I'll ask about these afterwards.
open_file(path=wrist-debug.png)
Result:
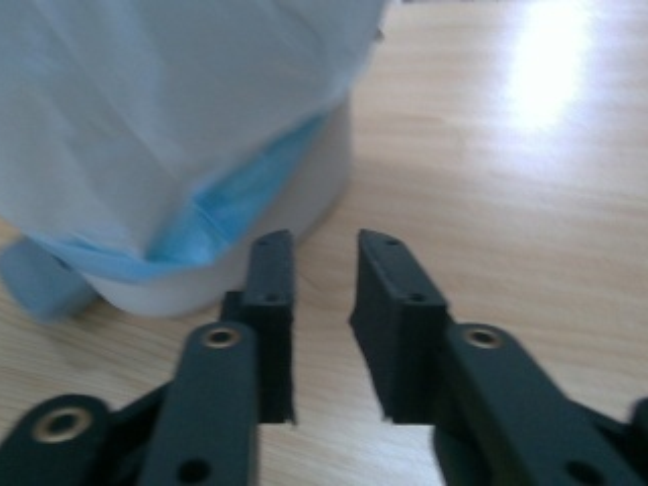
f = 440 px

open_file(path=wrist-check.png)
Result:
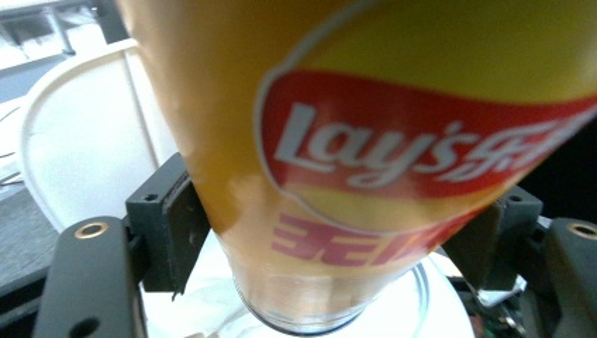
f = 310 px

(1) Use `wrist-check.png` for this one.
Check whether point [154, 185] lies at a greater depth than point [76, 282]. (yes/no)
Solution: yes
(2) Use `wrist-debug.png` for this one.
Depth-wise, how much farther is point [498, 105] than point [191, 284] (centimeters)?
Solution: The depth gap between point [191, 284] and the farther point [498, 105] is 11 cm.
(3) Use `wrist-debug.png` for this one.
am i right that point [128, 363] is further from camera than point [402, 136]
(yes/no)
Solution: no
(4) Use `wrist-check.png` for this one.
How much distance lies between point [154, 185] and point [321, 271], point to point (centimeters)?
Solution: Straight-line distance, point [154, 185] to point [321, 271]: 5 cm.
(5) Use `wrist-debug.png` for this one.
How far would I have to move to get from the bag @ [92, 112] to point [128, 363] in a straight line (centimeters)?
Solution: Going straight from the bag @ [92, 112] to point [128, 363] covers 14 cm.
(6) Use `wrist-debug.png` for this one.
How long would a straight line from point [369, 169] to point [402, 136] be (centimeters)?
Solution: Measured in 3D, the distance from point [369, 169] to point [402, 136] is 4 cm.
